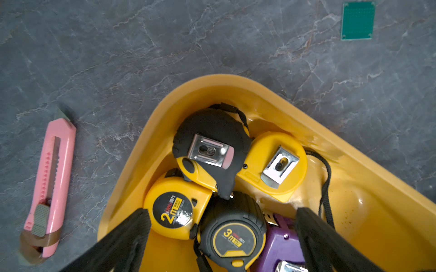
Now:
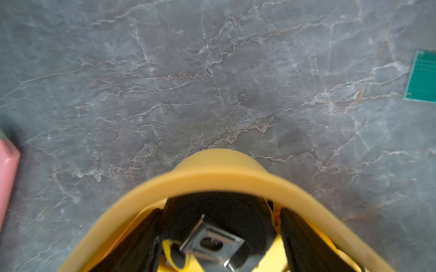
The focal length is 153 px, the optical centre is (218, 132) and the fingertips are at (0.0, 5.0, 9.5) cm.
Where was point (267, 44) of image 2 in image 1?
[236, 18]
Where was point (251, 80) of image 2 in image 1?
[229, 46]
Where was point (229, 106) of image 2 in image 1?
[216, 68]
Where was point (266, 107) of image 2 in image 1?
[243, 64]
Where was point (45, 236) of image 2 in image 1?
[100, 190]
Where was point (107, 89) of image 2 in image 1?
[129, 71]
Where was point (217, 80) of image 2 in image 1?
[205, 50]
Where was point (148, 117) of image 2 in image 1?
[161, 86]
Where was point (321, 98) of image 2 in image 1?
[281, 50]
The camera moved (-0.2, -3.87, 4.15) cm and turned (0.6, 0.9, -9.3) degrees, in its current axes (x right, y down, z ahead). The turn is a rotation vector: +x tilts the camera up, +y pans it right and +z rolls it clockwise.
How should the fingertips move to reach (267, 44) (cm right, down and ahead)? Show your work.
In image 1: (236, 18)
Lens distortion: small, but non-square pixels can throw off triangulation
Depth ~ 9.8 cm
Right of the camera ~ 3.1 cm
Down from the camera ~ -5.3 cm
Offset = (right, down, depth) - fingertips = (3.1, -5.3, 9.8) - (0.0, 5.0, 9.5) = (3.1, -10.3, 0.3) cm
If I closed now, would that point be between the fingertips? no
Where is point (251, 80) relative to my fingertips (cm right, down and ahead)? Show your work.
In image 1: (229, 46)
Lens distortion: small, but non-square pixels can throw off triangulation
Depth ~ 10.1 cm
Right of the camera ~ 2.2 cm
Down from the camera ~ -3.2 cm
Offset = (right, down, depth) - fingertips = (2.2, -3.2, 10.1) - (0.0, 5.0, 9.5) = (2.2, -8.2, 0.6) cm
If I closed now, would that point be between the fingertips? no
